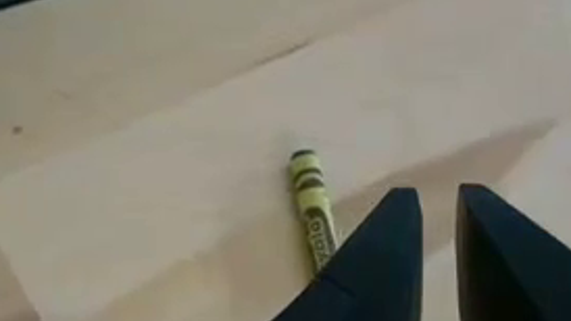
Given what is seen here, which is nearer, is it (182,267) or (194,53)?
(182,267)

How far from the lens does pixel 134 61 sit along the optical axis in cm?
21.3

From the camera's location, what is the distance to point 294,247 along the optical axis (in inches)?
7.69

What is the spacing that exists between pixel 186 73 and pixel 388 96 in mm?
69

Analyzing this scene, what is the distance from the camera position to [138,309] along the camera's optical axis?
6.95 inches

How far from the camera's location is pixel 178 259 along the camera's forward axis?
0.608ft

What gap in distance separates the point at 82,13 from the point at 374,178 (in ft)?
0.343

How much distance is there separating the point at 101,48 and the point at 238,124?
0.155 feet

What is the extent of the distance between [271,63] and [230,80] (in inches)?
0.66

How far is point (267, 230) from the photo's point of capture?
0.196 meters

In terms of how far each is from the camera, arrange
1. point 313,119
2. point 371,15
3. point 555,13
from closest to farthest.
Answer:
point 313,119
point 371,15
point 555,13

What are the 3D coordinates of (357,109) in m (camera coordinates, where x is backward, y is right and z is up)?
(-0.226, 0.024, 0.017)

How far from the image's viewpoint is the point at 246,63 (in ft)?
0.733

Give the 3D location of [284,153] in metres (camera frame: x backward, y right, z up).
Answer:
(-0.210, 0.000, 0.003)

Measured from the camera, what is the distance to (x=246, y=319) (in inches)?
7.16

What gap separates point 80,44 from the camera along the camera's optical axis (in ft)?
0.690

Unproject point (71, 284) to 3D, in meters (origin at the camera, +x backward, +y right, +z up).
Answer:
(-0.175, -0.051, -0.030)

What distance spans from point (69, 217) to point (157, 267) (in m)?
0.026

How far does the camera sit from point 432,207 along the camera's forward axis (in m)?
0.215

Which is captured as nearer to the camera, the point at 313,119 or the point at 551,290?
the point at 551,290

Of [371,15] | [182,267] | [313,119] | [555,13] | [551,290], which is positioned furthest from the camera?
[555,13]

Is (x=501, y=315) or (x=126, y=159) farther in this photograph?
(x=126, y=159)
